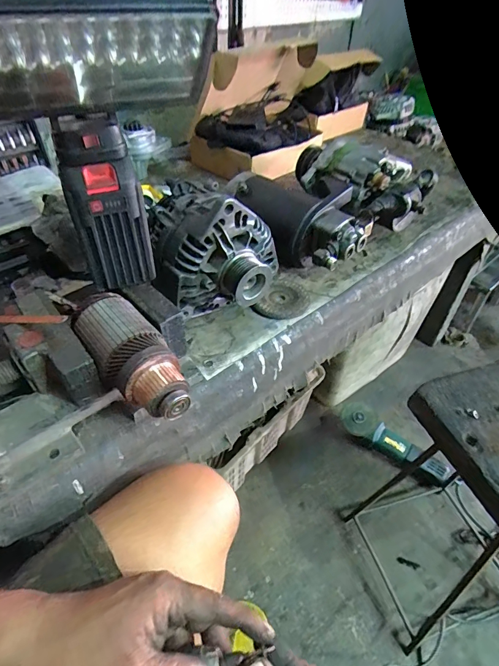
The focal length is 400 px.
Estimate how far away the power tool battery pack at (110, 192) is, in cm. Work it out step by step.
Edge pixels: (83, 118), (124, 288)
Real size ≈ 18.9 cm
Size in the image = √((124 - 83)² + (288 - 118)²) = 175 px
Depth = focal length × real size / size in the image = 400 × 18.9 / 175 = 43.2 cm
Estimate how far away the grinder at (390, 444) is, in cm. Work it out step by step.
Edge pixels: (341, 409), (444, 483)
Real size ≈ 32.7 cm
Size in the image = √((444 - 341)² + (483 - 409)²) = 127 px
Depth = focal length × real size / size in the image = 400 × 32.7 / 127 = 103.0 cm
